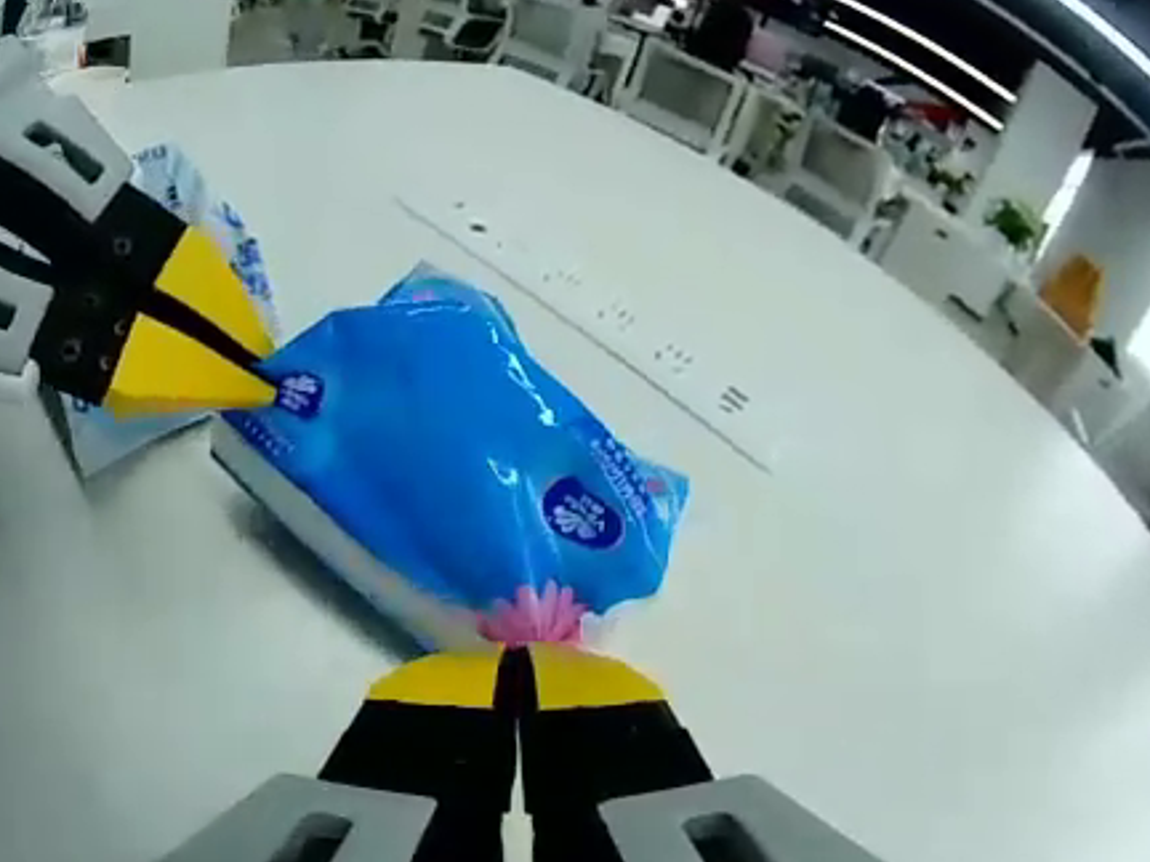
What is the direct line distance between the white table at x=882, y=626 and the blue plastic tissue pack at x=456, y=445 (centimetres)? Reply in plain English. The Euclidean distance from the white table at x=882, y=626 to the blue plastic tissue pack at x=456, y=445 measures 22 cm.
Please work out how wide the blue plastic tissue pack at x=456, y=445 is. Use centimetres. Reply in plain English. Edge to edge, the blue plastic tissue pack at x=456, y=445 spans 8 cm.
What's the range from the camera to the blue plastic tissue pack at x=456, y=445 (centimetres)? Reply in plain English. Seen from the camera, the blue plastic tissue pack at x=456, y=445 lies at a depth of 14 cm.
